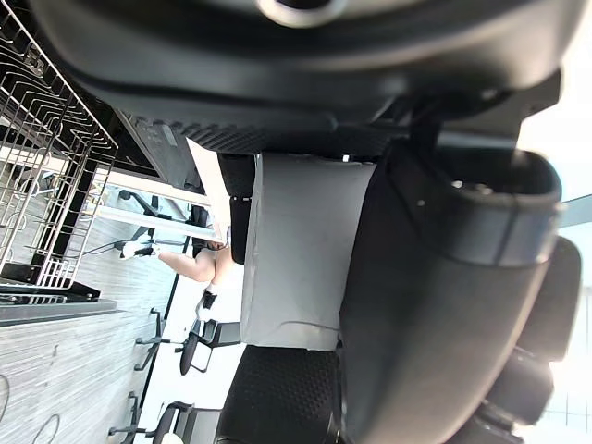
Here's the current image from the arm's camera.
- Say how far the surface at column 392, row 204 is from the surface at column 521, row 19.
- About 3.0 centimeters.
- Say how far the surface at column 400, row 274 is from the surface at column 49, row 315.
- About 54.2 centimeters.
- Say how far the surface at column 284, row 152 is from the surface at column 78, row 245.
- About 71.1 centimeters.
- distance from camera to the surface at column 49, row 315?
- About 39.6 centimeters.
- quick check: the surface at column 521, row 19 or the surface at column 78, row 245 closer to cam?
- The surface at column 521, row 19.
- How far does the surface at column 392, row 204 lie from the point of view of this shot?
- About 4.9 centimeters.
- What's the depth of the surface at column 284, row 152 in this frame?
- About 8.4 centimeters.
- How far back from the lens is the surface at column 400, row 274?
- About 5.0 centimeters.
